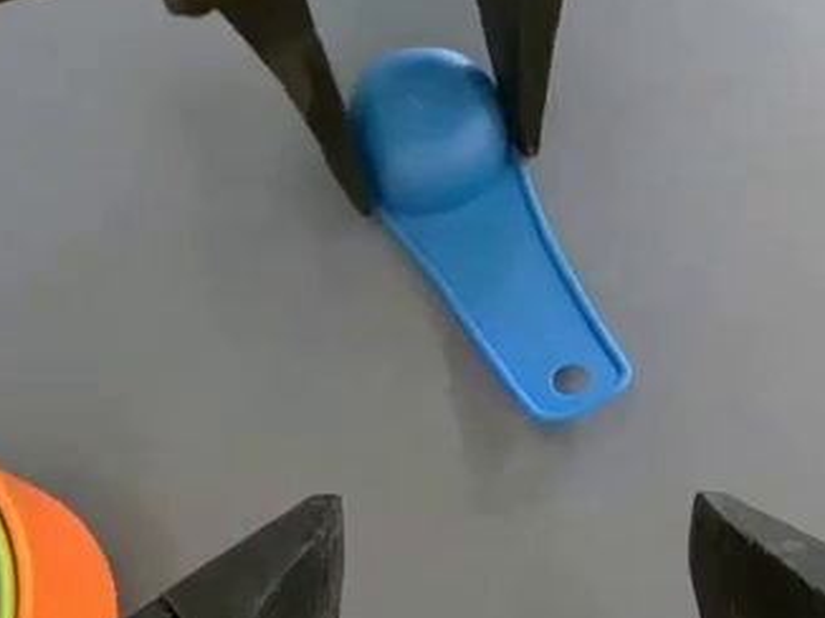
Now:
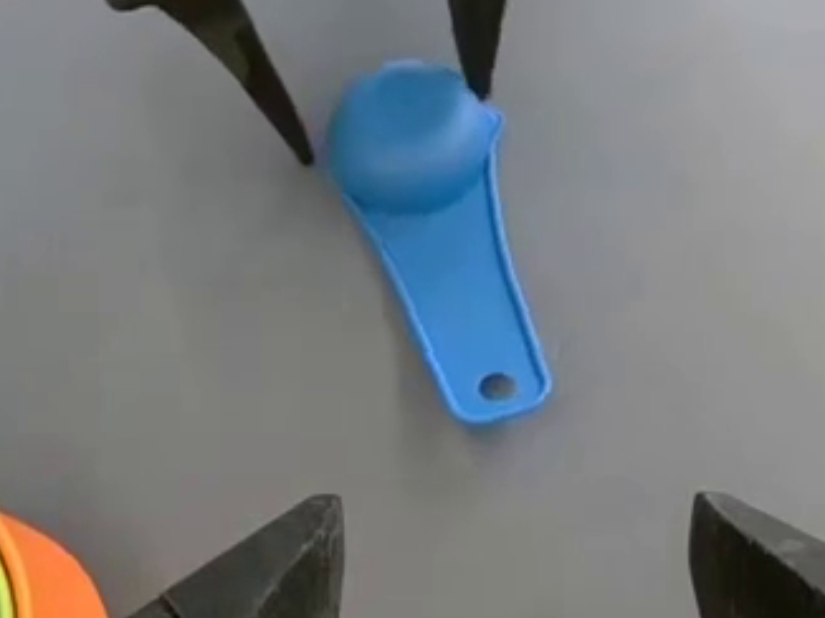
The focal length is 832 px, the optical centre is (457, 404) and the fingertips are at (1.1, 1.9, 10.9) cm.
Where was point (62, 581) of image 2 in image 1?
[65, 543]
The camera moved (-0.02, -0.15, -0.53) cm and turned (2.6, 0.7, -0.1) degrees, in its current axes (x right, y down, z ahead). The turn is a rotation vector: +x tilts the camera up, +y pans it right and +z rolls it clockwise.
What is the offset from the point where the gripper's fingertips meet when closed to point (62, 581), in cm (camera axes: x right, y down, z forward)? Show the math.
Same point in image 1: (65, 543)
Lens distortion: small, but the parallax is too slight for a reliable depth
Depth ≈ 19.1 cm
Right of the camera = (x - centre x) × depth / focal length = (62 - 457) × 19.1 / 832 = -9.1 cm
Down from the camera = (y - centre y) × depth / focal length = (581 - 404) × 19.1 / 832 = 4.1 cm
From the fingertips = (right, down, depth) - fingertips = (-9.1, 4.1, 19.1) - (1.1, 1.9, 10.9) = (-10.2, 2.2, 8.2) cm
Between the fingers? no
